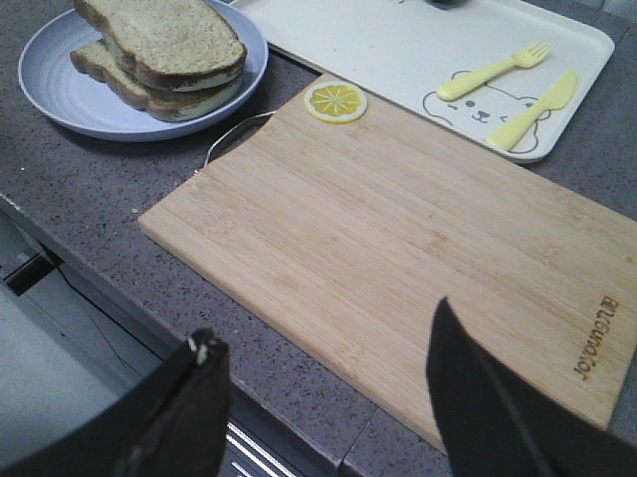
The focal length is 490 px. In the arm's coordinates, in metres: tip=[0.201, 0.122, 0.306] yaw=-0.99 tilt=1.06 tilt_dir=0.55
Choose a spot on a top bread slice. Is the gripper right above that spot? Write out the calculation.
Top bread slice: pixel (175, 45)
Going straight down, the gripper lands: below the image
Error right in the image ≈ -0.119 m
Error up in the image ≈ 0.347 m
Image right, in the arm's axes = (cos(yaw), sin(yaw)) = (cos(-0.99), sin(-0.99)) = (0.549, -0.836)
Image up, in the arm's axes = (-sin(yaw), cos(yaw)) = (0.836, 0.549)
Move = error right × image right + error up × image up = -0.119 × (0.549, -0.836) + 0.347 × (0.836, 0.549) = (0.225, 0.290) m
Goal = tip + move = (0.201, 0.122) + (0.225, 0.290) = (0.426, 0.412) m
Distance to move = √(0.225² + 0.290²) = 0.367 m
Lined up (within 0.02 m)? 0.367 ≥ 0.02, so no
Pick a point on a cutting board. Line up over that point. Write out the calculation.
Cutting board: pixel (339, 231)
Going straight down, the gripper lands: below the image
Error right in the image ≈ 0.020 m
Error up in the image ≈ 0.182 m
Image right, in the arm's axes = (cos(yaw), sin(yaw)) = (cos(-0.99), sin(-0.99)) = (0.549, -0.836)
Image up, in the arm's axes = (-sin(yaw), cos(yaw)) = (0.836, 0.549)
Move = error right × image right + error up × image up = 0.020 × (0.549, -0.836) + 0.182 × (0.836, 0.549) = (0.163, 0.083) m
Goal = tip + move = (0.201, 0.122) + (0.163, 0.083) = (0.364, 0.205) m
Distance to move = √(0.163² + 0.083²) = 0.183 m
Lined up already (within 0.02 m)? 0.183 ≥ 0.02, so no
